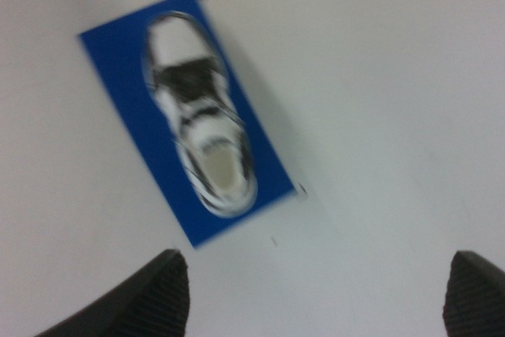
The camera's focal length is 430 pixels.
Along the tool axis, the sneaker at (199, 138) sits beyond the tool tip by 188 mm.
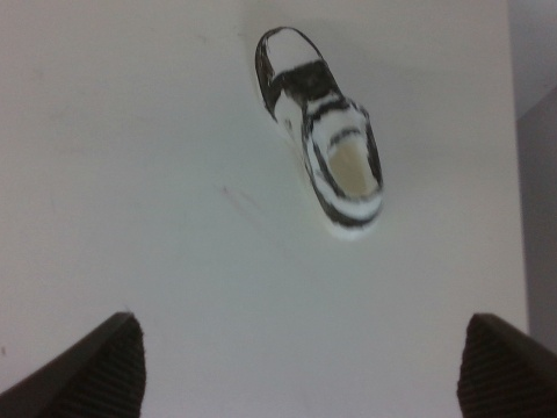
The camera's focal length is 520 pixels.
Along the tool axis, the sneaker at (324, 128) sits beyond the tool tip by 233 mm.
